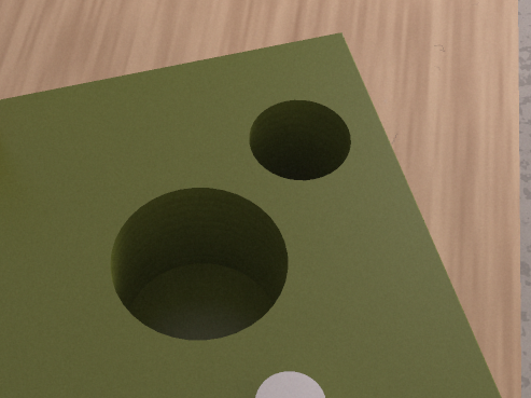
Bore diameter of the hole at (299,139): 33 millimeters
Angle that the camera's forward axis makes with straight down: 35°
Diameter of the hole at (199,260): 53 millimeters
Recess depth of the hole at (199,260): 46 millimeters
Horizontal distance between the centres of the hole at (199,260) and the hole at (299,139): 56 millimeters
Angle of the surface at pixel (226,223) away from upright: 0°
